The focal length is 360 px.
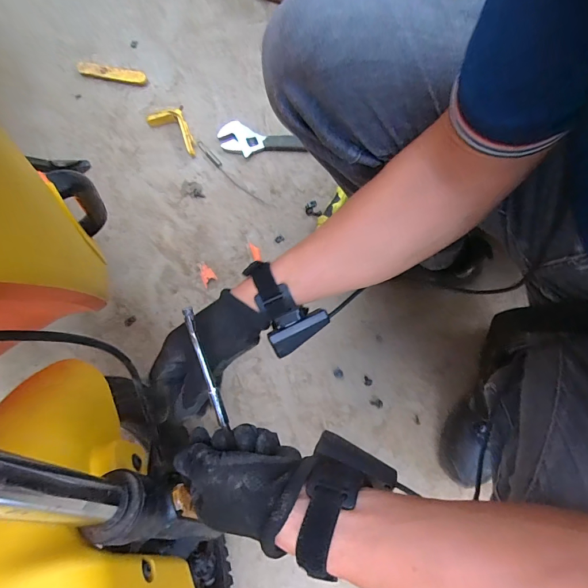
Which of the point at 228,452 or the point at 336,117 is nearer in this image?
the point at 228,452

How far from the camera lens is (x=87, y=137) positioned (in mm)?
745

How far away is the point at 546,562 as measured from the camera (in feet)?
0.597

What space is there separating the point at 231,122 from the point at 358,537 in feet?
2.378

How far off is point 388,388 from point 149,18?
0.936 meters

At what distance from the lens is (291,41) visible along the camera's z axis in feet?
0.922

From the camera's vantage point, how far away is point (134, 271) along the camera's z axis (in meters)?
0.678

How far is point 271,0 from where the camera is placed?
805 mm

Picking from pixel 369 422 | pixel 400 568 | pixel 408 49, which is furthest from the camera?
pixel 369 422

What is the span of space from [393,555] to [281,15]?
1.273 feet

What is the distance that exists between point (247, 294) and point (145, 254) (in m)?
0.415

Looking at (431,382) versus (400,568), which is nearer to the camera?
(400,568)

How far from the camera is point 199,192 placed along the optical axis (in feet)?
2.324

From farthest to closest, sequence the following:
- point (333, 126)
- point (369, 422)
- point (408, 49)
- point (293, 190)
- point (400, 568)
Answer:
point (293, 190)
point (369, 422)
point (333, 126)
point (408, 49)
point (400, 568)

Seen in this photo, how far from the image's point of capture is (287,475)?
0.848 feet

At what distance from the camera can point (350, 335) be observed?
24.91 inches

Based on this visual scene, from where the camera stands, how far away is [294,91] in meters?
0.309

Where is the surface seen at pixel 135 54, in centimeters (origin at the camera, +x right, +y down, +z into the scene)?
(-35.1, -53.1, 79.4)

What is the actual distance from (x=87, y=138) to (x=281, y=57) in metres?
0.627

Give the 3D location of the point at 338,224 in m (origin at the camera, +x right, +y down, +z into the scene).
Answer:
(0.041, -0.065, 0.334)

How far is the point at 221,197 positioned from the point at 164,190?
0.384 feet

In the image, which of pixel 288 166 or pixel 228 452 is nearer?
pixel 228 452

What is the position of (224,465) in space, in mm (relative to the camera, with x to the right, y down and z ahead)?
(-51, 126, 264)
